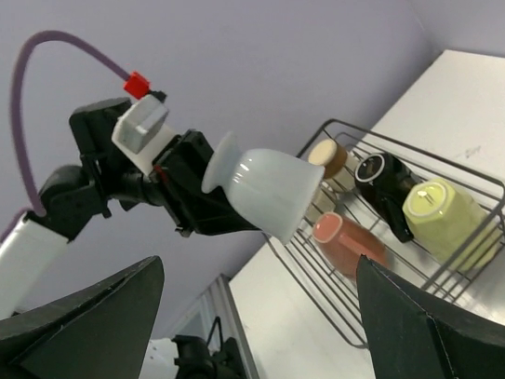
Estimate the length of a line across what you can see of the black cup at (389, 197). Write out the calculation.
Real span ≈ 7.5 cm
Opposite edges: (375, 210), (415, 176)
Span in the image = √((415 − 375)² + (210 − 176)²) = 52 px
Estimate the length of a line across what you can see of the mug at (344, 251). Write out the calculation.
Real span ≈ 7.2 cm
Opposite edges: (332, 264), (366, 230)
Span in the image = √((366 − 332)² + (264 − 230)²) = 48 px
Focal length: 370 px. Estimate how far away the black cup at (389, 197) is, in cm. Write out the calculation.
Distance = focal length × real span / span in the image = 370 × 7.5 / 52 = 53.4 cm
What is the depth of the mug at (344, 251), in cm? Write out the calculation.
Distance = focal length × real span / span in the image = 370 × 7.2 / 48 = 55.5 cm
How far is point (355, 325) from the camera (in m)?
0.570
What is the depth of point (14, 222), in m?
0.415
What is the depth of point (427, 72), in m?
0.758
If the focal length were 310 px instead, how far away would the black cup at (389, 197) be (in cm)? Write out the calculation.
Distance = focal length × real span / span in the image = 310 × 7.5 / 52 = 44.7 cm
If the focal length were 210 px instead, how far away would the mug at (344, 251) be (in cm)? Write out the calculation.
Distance = focal length × real span / span in the image = 210 × 7.2 / 48 = 31.5 cm
